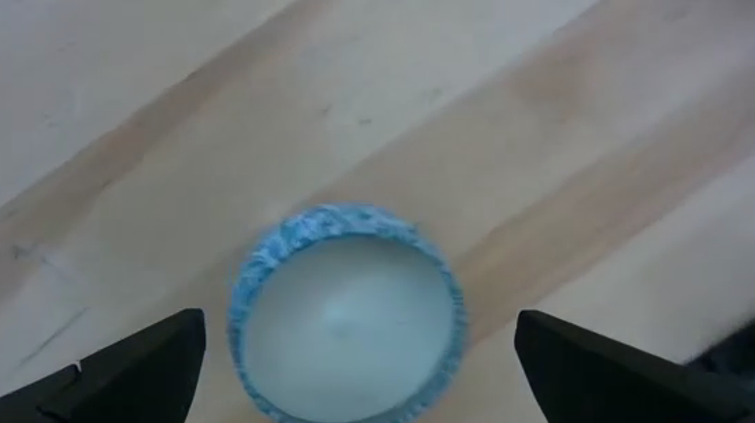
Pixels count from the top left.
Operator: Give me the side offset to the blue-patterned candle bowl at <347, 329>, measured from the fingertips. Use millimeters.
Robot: The horizontal offset in the image from the tool tip to the blue-patterned candle bowl at <347, 329> is 4 millimetres left.
